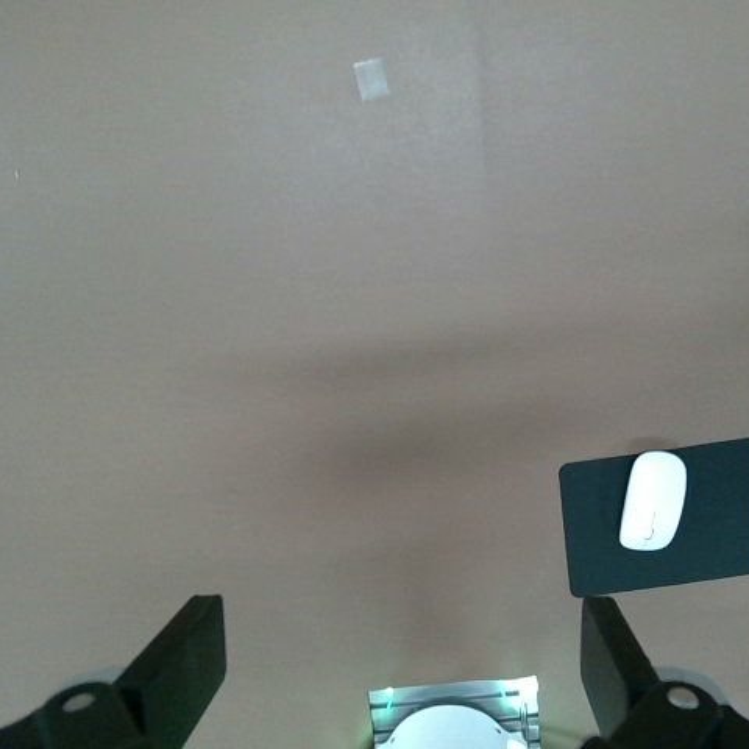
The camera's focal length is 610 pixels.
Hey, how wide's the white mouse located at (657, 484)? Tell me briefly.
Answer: I'd put it at 5.8 centimetres.
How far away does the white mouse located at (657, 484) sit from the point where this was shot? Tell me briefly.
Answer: About 60.8 centimetres.
